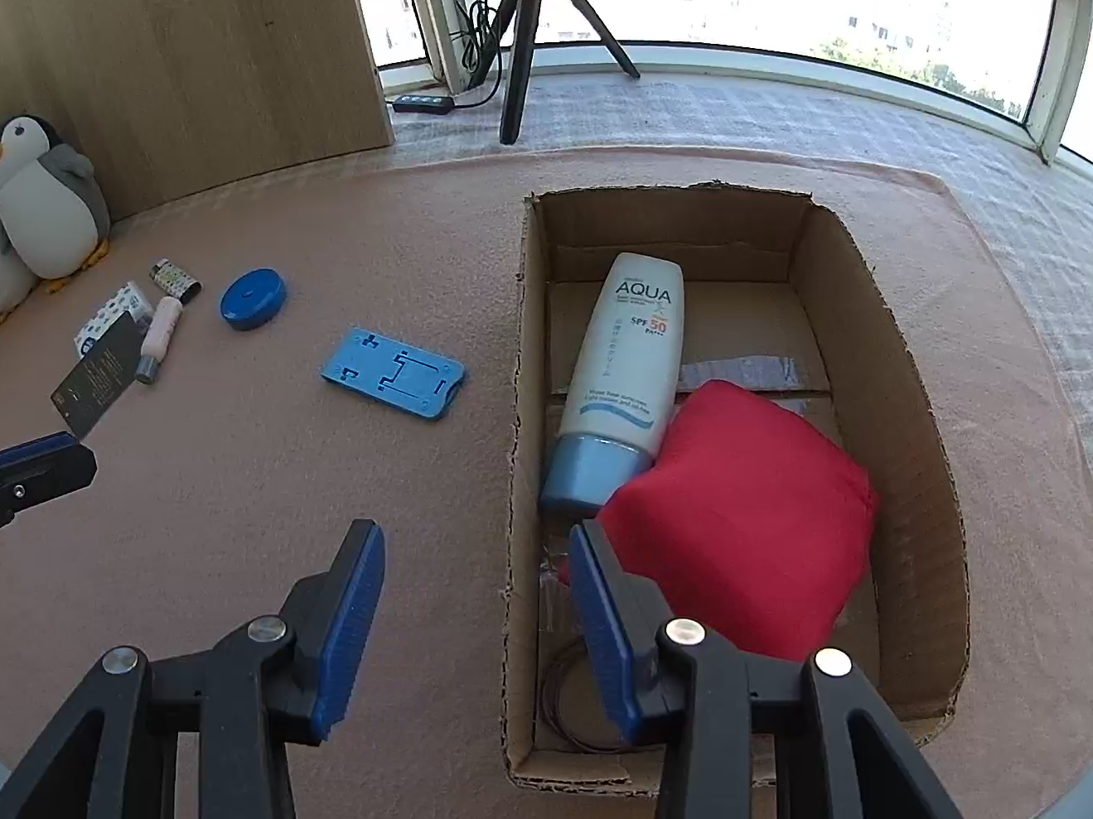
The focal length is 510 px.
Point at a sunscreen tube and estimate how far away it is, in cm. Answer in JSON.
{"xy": [626, 374], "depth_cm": 21.2}
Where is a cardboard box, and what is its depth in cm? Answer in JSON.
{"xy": [786, 315], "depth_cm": 24.6}
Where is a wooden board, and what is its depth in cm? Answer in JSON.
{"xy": [179, 22], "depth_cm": 32.3}
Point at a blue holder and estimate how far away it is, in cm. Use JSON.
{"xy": [418, 382], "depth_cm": 26.8}
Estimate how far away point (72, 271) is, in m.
0.440
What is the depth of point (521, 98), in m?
0.373
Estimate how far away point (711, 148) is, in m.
0.348
